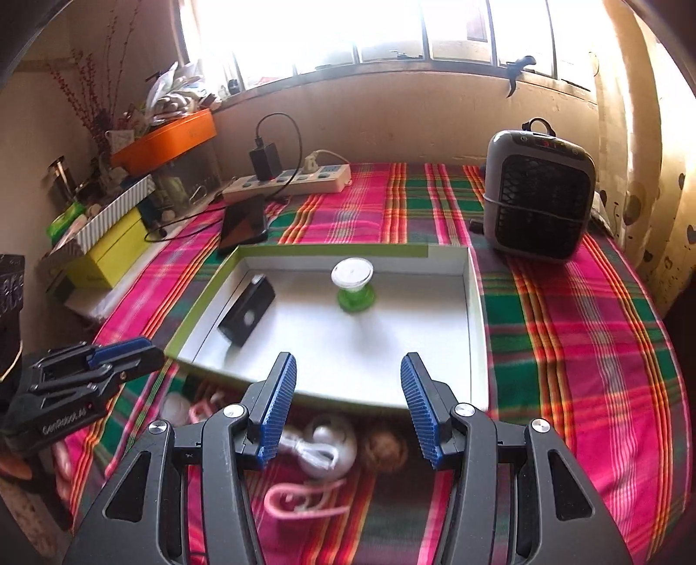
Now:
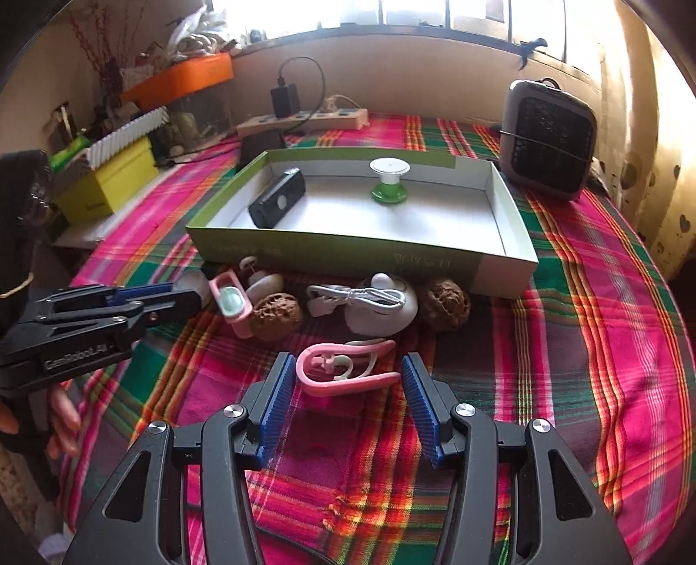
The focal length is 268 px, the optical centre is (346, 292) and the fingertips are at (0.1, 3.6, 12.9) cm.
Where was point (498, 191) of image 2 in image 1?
[471, 286]
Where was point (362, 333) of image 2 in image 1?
[313, 475]
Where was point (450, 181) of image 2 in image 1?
[424, 270]
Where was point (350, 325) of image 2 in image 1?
[302, 468]
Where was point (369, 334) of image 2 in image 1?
[320, 476]
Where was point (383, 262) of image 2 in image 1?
[330, 407]
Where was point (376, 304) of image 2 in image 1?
[314, 461]
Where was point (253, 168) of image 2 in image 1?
[225, 270]
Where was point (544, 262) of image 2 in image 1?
[516, 371]
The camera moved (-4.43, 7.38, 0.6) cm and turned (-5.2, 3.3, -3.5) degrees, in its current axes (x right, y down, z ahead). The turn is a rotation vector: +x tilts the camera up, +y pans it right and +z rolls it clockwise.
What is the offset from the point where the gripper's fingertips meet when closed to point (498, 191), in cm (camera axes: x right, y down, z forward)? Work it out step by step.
Same point in image 1: (471, 286)
Lens distortion: too large to triangulate
Depth by eye ≈ 19.6 cm
Right of the camera ≈ 13.4 cm
Down from the camera ≈ -8.9 cm
From the fingertips = (right, down, depth) − fingertips = (13.4, -8.9, 19.6) − (0.1, 3.6, 12.9) = (13.3, -12.5, 6.7) cm
Between the fingers? no
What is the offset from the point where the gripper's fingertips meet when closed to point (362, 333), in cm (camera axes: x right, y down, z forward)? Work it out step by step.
Same point in image 1: (313, 475)
Lens distortion: too large to triangulate
Depth by eye ≈ 13.7 cm
Right of the camera = (x − centre x) × depth / focal length = (362 − 346) × 13.7 / 268 = 0.8 cm
Down from the camera = (y − centre y) × depth / focal length = (333 − 292) × 13.7 / 268 = 2.1 cm
From the fingertips = (right, down, depth) − fingertips = (0.8, 2.1, 13.7) − (0.1, 3.6, 12.9) = (0.7, -1.5, 0.8) cm
Between the fingers? maybe
